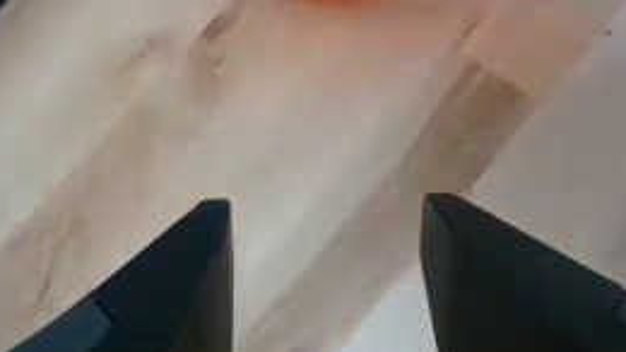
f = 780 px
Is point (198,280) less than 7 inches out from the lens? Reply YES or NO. YES.
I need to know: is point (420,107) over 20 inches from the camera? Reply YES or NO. NO.
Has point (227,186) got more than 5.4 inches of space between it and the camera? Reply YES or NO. YES.
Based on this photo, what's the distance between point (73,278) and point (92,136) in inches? That's roughly 2.4 inches.
